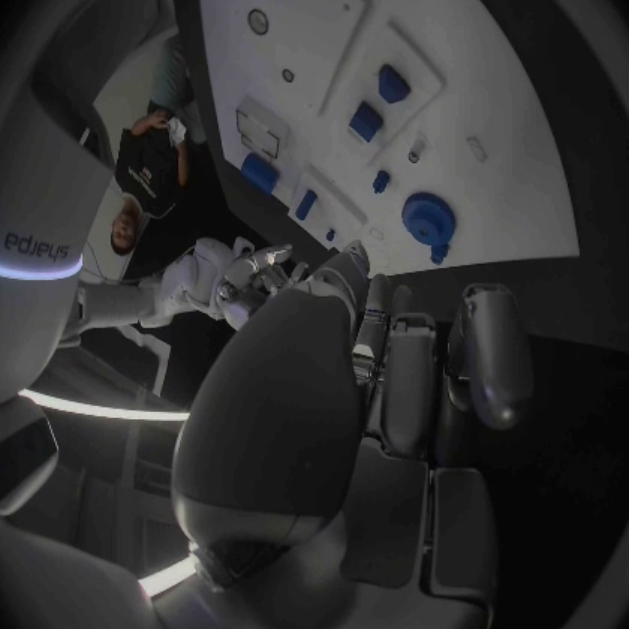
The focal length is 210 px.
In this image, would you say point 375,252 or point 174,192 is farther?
point 174,192

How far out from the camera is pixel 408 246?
10.61 inches

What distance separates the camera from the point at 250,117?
0.647ft

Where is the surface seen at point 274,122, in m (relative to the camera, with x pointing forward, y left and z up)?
(0.204, 0.049, 0.188)

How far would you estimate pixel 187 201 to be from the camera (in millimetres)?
1277

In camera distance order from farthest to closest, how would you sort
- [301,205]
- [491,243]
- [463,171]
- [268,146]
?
[301,205] → [268,146] → [491,243] → [463,171]

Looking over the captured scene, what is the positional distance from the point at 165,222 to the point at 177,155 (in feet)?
1.422

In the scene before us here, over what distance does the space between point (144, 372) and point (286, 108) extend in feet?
5.600

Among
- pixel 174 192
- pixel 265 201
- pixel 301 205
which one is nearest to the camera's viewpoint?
pixel 301 205

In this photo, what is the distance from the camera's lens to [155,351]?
1222 millimetres

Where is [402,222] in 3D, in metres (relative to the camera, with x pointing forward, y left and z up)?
(0.239, -0.113, 0.097)

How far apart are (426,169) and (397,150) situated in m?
0.031

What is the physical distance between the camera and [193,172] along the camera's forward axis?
1200 mm

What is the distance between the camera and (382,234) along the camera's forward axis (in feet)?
0.942

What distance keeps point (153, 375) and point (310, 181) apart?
1633mm

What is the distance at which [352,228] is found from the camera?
299mm

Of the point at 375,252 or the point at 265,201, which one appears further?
the point at 265,201

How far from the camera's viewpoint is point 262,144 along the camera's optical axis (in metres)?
0.236

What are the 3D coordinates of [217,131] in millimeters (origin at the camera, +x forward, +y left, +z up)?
(292, 178, 270)

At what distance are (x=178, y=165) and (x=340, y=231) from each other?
4.531 ft

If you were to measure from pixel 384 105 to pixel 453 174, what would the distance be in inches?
3.06

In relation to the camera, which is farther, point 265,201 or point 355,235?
point 265,201

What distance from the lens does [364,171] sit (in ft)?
0.681
